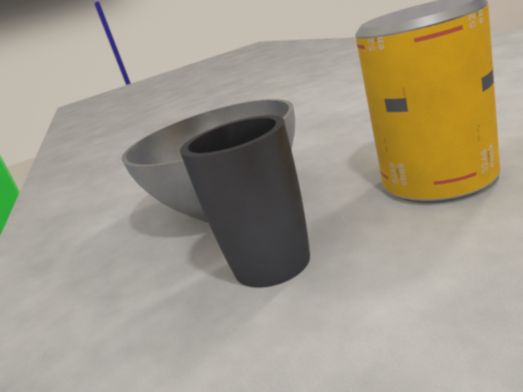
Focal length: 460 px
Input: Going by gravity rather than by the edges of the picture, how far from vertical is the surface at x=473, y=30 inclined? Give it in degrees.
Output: 0
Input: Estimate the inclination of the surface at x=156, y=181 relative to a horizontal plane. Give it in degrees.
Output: 75
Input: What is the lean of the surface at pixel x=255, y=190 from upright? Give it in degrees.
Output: 2
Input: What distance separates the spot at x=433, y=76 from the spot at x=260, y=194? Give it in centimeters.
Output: 11.5
